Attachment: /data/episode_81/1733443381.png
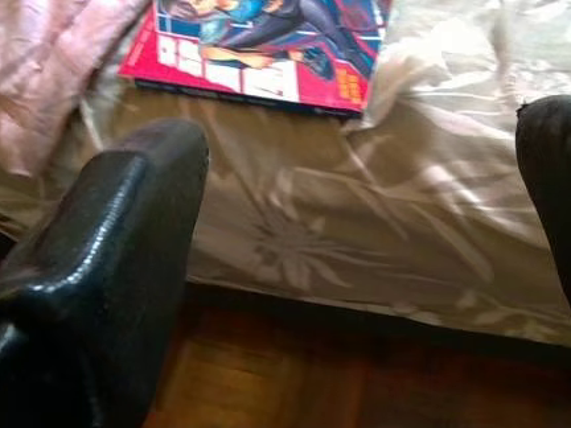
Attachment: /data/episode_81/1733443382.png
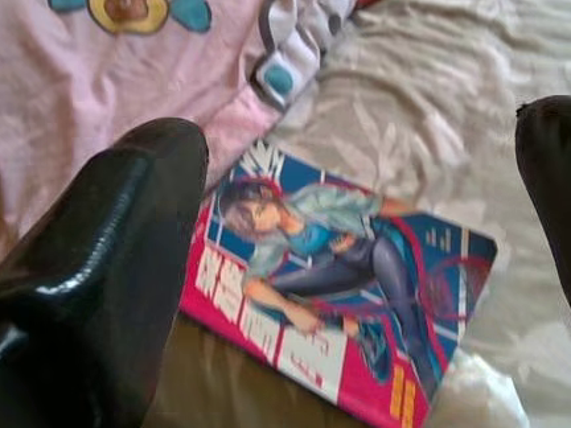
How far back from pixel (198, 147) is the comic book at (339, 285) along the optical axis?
About 288 millimeters.
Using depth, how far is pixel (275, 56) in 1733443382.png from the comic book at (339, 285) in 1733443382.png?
About 237 millimeters.
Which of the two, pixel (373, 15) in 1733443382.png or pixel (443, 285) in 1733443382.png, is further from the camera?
Pixel (373, 15) in 1733443382.png.
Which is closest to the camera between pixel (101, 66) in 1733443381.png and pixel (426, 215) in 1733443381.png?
Pixel (426, 215) in 1733443381.png.
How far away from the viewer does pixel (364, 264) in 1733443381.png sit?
About 481 millimeters.
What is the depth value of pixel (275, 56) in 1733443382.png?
About 500 millimeters.
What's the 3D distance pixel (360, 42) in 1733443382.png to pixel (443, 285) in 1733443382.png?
About 282 millimeters.
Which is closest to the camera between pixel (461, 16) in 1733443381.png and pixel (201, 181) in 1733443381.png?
Pixel (201, 181) in 1733443381.png.
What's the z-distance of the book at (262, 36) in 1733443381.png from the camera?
About 454 millimeters.
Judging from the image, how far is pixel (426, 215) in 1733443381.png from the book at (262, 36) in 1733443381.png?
About 209 millimeters.
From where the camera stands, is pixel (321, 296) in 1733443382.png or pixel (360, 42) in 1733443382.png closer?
Pixel (321, 296) in 1733443382.png.
